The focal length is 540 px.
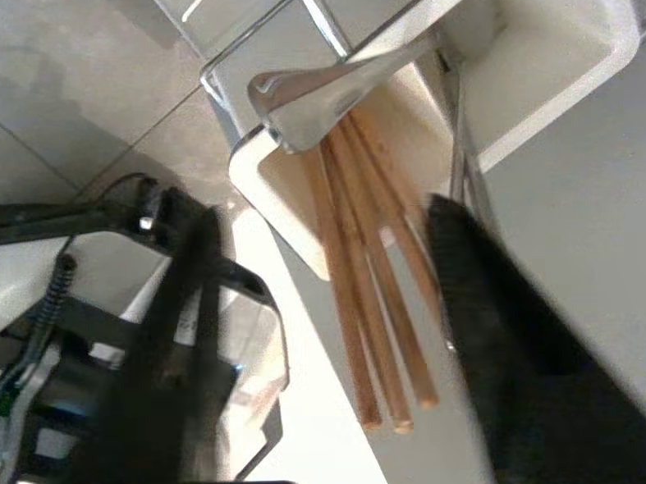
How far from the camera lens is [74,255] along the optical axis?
1.821ft

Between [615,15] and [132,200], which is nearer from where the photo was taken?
[615,15]

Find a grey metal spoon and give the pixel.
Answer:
[315, 95]

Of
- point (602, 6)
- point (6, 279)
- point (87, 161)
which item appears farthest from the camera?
point (87, 161)

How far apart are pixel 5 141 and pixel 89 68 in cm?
15.9

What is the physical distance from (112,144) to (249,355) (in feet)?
1.186

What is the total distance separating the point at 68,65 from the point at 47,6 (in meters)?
0.073

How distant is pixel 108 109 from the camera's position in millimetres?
730

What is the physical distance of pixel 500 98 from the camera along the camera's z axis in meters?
0.245

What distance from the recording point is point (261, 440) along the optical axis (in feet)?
2.695

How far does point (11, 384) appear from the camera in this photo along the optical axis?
0.665 m

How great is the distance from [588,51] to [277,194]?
0.458 feet

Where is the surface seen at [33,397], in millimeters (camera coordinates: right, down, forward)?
(-386, 207, 681)

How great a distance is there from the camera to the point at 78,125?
726 mm

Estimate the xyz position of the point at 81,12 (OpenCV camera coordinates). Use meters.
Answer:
(-0.312, -0.296, 0.667)

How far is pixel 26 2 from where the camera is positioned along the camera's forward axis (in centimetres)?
64.4

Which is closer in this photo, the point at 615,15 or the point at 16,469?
the point at 615,15

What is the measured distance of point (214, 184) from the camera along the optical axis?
32.45 inches

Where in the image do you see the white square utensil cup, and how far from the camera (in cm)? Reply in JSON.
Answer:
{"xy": [266, 190], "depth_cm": 20.7}
